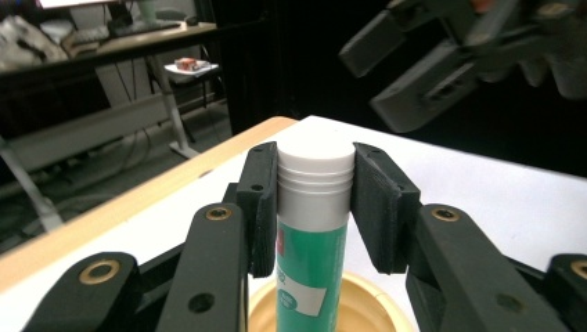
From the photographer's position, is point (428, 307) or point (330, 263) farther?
point (330, 263)

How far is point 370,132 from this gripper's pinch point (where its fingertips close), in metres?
0.455

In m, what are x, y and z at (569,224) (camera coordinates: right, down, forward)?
(0.303, 0.064, 0.328)

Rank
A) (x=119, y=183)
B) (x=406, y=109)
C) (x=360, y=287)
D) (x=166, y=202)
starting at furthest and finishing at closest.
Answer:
(x=119, y=183)
(x=166, y=202)
(x=360, y=287)
(x=406, y=109)

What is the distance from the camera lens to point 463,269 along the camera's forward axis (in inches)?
2.19

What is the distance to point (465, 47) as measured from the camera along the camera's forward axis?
0.405 feet

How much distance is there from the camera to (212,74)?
6.009ft

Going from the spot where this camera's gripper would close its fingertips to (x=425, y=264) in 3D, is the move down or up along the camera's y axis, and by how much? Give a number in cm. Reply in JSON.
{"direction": "down", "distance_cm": 2.2}

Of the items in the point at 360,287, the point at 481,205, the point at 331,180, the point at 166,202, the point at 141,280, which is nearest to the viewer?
the point at 141,280

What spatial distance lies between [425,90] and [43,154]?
168.5 cm

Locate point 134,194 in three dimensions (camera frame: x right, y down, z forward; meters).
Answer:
(-0.251, 0.044, 0.474)

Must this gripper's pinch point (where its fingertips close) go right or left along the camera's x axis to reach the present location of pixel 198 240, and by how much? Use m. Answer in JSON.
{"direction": "left", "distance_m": 0.030}

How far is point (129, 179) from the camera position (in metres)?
1.608

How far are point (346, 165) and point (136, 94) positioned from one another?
1.974 metres

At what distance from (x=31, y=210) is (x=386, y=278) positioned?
5.778 ft

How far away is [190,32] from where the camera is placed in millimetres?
1125

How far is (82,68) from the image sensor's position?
915 millimetres

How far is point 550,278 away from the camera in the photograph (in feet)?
0.200

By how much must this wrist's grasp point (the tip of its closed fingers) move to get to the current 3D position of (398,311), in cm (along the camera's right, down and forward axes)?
(4.6, 7.6, 4.8)

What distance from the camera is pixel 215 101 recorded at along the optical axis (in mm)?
2446

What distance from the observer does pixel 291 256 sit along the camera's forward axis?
10.9cm

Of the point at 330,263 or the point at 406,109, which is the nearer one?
the point at 330,263

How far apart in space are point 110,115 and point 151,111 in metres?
0.214

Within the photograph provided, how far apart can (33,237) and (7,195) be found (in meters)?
0.323

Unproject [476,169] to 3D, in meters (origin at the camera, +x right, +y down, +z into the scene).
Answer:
(0.261, 0.004, 0.426)

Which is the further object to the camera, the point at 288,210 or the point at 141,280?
the point at 288,210

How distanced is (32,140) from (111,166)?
1.494 feet
